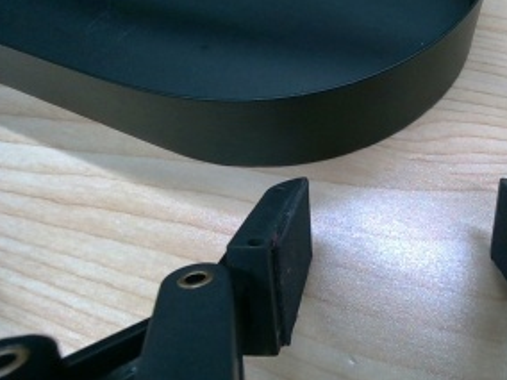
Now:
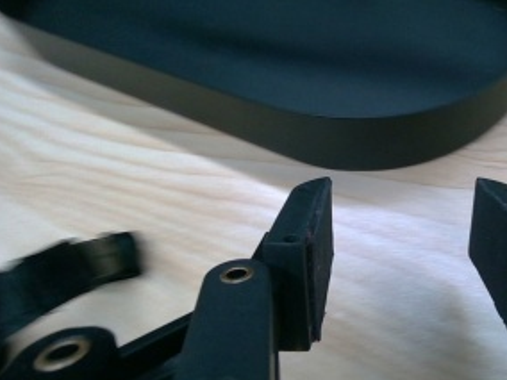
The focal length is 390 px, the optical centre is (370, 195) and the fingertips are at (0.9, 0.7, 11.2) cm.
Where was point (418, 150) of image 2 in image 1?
[338, 139]
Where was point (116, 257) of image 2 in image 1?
out of view
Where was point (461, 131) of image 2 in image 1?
[392, 112]
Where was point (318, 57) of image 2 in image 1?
[221, 26]
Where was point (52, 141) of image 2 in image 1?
out of view
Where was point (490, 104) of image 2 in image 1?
[430, 77]
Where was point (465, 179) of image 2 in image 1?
[388, 175]
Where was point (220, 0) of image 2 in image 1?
out of view
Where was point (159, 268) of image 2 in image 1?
out of view
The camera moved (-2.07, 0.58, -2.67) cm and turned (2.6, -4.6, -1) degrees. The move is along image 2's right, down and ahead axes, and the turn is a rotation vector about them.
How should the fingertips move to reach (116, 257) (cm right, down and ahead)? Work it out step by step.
Same point in image 1: out of view, so can't triangulate
Depth ≈ 12.7 cm
Right of the camera = (x − centre x) × depth ÷ focal length = (116 − 370) × 12.7 ÷ 390 = -8.3 cm
Down from the camera = (y − centre y) × depth ÷ focal length = (257 − 195) × 12.7 ÷ 390 = 2.0 cm
From the fingertips = (right, down, depth) − fingertips = (-8.3, 2.0, 12.7) − (0.9, 0.7, 11.2) = (-9.2, 1.3, 1.5) cm
Between the fingers? no
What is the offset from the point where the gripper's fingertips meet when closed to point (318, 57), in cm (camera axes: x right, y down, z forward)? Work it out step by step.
Same point in image 1: (221, 26)
Lens distortion: small
With the camera's turn undone = (221, 26) rotated by (-2.6, 4.6, 1) degrees = (261, 49)
Disparity in x = 261 − 318 = -57 px
Pixels from centre = 261 − 370 = -109 px
Depth = (focal length × move right − pixels from centre × move ahead) ÷ disparity = (390 × (-2.07) − (-109) × (-2.67)) ÷ (-57) = (-807.3 − 291.03) ÷ (-57) = -1098.33 ÷ (-57) = 19.3 cm
Right of the camera = (x − centre x) × depth ÷ focal length = (318 − 370) × 19.3 ÷ 390 = -2.6 cm
Down from the camera = (y − centre y) × depth ÷ focal length = (57 − 195) × 19.3 ÷ 390 = -6.8 cm
From the fingertips = (right, down, depth) − fingertips = (-2.6, -6.8, 19.3) − (0.9, 0.7, 11.2) = (-3.5, -7.5, 8.1) cm
Between the fingers? no
